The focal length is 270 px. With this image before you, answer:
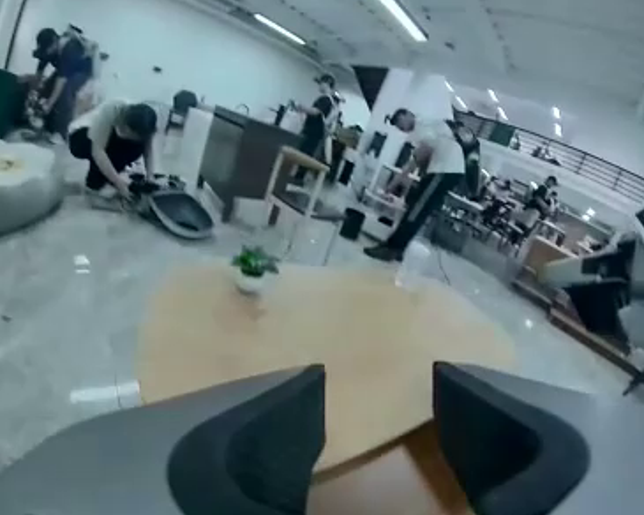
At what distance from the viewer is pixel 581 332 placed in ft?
6.506

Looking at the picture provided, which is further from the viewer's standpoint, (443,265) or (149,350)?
(443,265)

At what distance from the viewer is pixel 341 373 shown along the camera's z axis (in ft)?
1.478

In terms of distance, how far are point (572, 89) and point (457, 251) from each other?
9.505 ft

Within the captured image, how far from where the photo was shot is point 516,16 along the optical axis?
167.9 centimetres

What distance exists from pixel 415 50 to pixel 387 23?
822 mm

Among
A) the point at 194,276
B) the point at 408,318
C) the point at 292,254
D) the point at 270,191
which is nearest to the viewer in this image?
the point at 194,276

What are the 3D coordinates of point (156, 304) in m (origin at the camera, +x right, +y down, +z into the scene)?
(-0.292, 0.084, 0.450)

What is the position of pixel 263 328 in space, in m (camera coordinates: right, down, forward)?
(-0.108, 0.131, 0.494)

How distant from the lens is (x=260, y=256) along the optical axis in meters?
0.553

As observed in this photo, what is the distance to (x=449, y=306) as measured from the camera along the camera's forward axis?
829 mm

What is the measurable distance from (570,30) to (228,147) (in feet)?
11.281

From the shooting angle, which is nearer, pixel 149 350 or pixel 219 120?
pixel 149 350

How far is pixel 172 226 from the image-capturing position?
1.511 metres

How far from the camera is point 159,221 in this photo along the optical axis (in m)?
1.621

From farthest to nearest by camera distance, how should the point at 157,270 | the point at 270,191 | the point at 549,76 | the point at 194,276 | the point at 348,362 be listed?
1. the point at 549,76
2. the point at 270,191
3. the point at 157,270
4. the point at 194,276
5. the point at 348,362

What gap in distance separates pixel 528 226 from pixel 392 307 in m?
3.795

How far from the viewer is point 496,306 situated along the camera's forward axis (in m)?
2.246

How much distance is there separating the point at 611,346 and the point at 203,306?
354.5 centimetres

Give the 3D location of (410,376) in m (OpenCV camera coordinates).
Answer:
(0.165, 0.238, 0.484)

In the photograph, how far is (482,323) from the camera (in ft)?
2.568

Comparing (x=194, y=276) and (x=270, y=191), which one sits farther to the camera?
(x=270, y=191)

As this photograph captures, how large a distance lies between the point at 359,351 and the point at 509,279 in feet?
11.655
